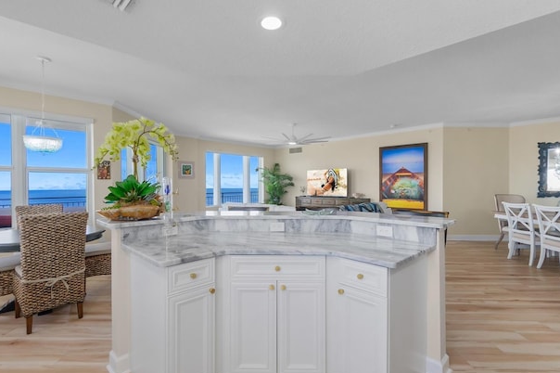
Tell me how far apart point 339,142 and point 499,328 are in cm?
614

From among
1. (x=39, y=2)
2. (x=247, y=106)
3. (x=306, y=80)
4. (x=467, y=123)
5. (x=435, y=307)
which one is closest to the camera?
(x=39, y=2)

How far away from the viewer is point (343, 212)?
2.69m

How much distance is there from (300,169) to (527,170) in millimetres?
5452

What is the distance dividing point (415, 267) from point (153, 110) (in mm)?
5001

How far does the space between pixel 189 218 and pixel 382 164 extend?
231 inches

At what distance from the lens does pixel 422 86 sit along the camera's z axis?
155 inches

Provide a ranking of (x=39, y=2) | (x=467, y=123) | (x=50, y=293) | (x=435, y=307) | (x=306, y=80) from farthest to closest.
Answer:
(x=467, y=123), (x=306, y=80), (x=50, y=293), (x=435, y=307), (x=39, y=2)

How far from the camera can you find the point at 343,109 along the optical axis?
5081mm

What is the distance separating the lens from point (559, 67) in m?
3.27

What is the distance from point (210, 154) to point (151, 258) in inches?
281

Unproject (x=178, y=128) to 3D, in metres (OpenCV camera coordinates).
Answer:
(-2.42, -1.38, 6.81)

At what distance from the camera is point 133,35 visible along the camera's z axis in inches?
71.4

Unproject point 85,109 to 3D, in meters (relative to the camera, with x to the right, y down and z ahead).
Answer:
(-2.96, -1.16, 4.34)

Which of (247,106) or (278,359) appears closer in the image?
(278,359)

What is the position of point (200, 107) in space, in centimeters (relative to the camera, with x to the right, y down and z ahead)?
(-137, -137, 494)

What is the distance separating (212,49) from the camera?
2.03m

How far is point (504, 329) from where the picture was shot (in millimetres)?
2499

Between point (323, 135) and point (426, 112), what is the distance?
2658mm

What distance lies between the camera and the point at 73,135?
4358mm

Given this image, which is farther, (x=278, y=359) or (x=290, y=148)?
(x=290, y=148)

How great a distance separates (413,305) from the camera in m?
1.76

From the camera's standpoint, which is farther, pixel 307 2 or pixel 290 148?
pixel 290 148
